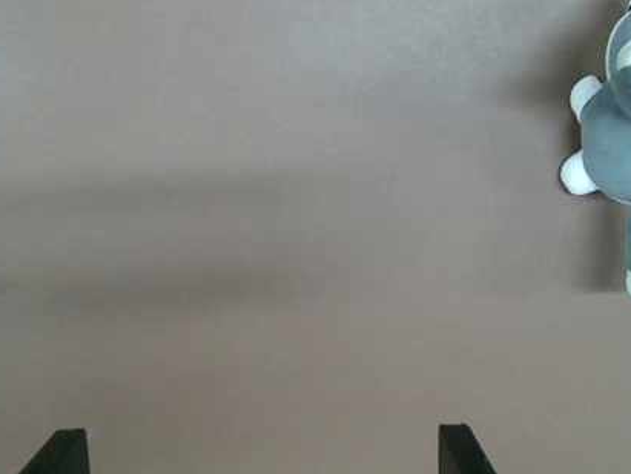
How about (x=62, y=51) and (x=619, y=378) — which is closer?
(x=62, y=51)

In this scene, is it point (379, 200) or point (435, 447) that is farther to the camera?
point (435, 447)

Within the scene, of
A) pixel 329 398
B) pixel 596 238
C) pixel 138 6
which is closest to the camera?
pixel 138 6

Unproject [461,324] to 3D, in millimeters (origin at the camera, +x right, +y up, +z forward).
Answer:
(151, -91, 622)

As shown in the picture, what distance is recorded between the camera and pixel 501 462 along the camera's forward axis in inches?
25.98

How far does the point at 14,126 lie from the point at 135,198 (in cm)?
13.7

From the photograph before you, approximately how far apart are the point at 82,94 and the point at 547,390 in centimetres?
56.6

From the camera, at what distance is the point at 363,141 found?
57.9 cm

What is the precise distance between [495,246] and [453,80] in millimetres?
170

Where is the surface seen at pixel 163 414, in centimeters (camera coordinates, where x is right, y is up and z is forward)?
(-16.6, -19.4, 64.8)

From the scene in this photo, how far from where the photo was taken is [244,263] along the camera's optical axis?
60.7cm

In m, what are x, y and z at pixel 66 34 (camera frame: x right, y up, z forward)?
(-0.238, 0.193, 0.554)

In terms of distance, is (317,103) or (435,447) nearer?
(317,103)

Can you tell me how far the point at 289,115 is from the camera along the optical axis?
1.878 feet

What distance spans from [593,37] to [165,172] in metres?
0.43

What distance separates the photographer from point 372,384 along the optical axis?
2.096 ft

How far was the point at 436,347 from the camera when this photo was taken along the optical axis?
0.63 metres

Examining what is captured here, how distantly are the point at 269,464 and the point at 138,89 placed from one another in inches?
16.63

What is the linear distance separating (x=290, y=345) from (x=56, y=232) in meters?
0.27

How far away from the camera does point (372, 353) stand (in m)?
0.63

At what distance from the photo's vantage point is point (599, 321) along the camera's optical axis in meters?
0.62

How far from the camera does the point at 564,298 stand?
615 millimetres

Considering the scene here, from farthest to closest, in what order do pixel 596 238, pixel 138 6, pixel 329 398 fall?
pixel 329 398
pixel 596 238
pixel 138 6
